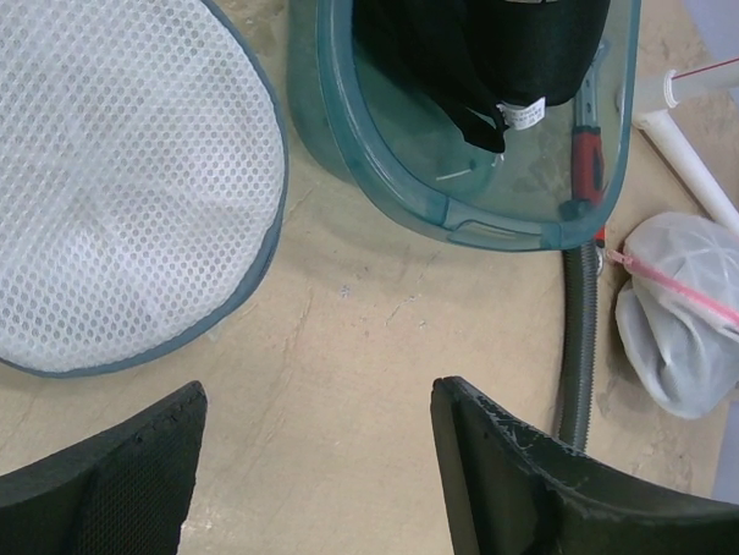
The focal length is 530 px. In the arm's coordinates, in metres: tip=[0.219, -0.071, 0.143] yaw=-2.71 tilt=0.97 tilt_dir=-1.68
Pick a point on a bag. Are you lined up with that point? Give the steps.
Bag: at (698, 290)
Going straight down, the gripper lands at: (191, 345)
Offset right in the image ≈ 0.421 m
Offset up in the image ≈ 0.018 m
Image right, in the arm's axes = (cos(yaw), sin(yaw)) = (cos(-2.71), sin(-2.71)) = (-0.908, -0.418)
Image up, in the arm's axes = (-sin(yaw), cos(yaw)) = (0.418, -0.908)
Move = offset right * image right + offset up * image up = 0.421 * (-0.908, -0.418) + 0.018 * (0.418, -0.908) = (-0.375, -0.192) m
Goal = tip + move = (0.219, -0.071) + (-0.375, -0.192) = (-0.156, -0.263) m
Length of the move = sqrt((-0.375)^2 + (-0.192)^2) = 0.421 m
Lined up (within 0.02 m)? 0.421 >= 0.02, so no
